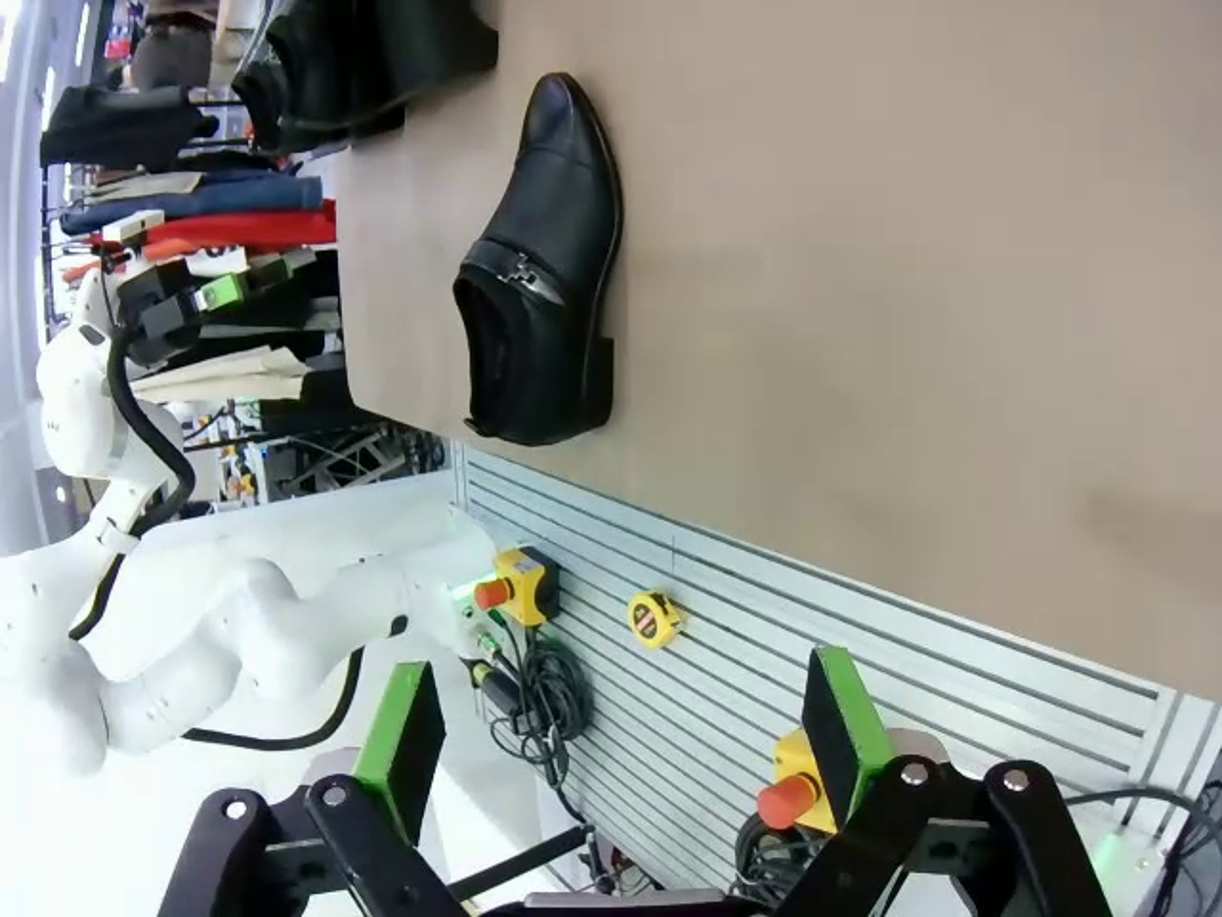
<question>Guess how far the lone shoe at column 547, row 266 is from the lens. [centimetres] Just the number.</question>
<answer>44.8</answer>
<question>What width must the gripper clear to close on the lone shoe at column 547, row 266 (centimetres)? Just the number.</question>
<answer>10.3</answer>
